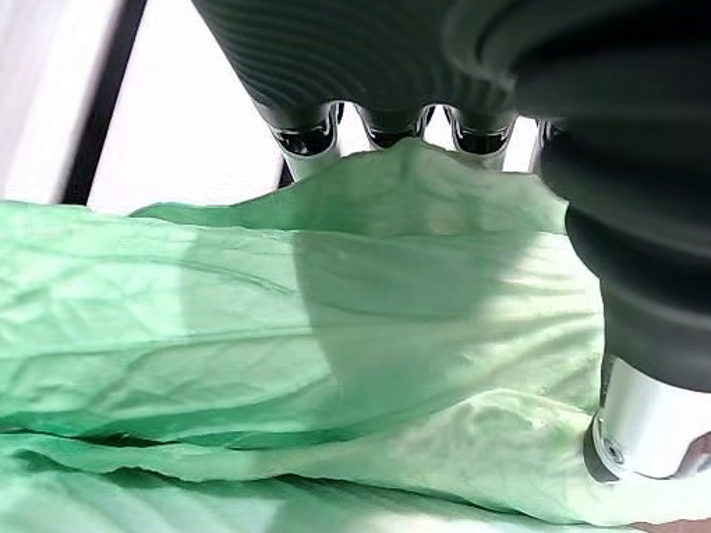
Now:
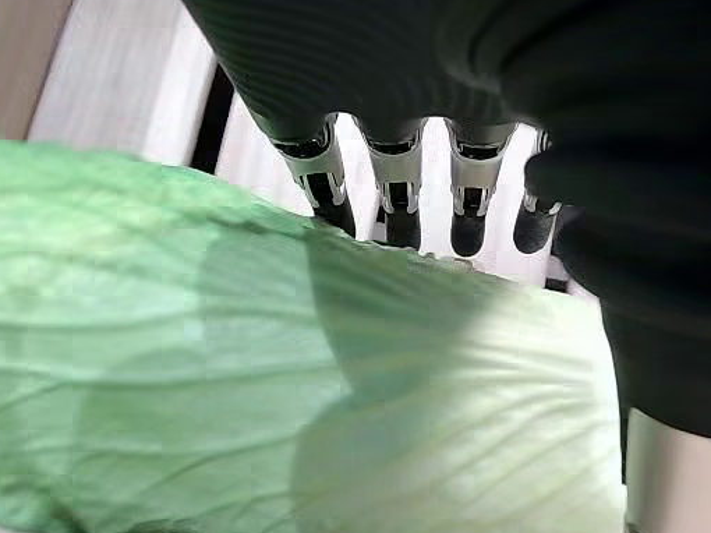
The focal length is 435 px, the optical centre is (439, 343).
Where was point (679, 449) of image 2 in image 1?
on the gripper
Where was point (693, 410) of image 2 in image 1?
on the gripper
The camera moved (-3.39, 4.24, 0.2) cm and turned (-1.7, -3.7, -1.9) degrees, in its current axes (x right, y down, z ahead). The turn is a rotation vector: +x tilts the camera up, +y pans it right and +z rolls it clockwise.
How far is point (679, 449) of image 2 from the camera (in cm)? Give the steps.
Same point in image 1: it moves with the camera, so can't triangulate
Estimated depth ≈ 7.2 cm
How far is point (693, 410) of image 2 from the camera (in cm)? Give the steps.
Same point in image 1: it moves with the camera, so can't triangulate
Estimated depth ≈ 6.7 cm
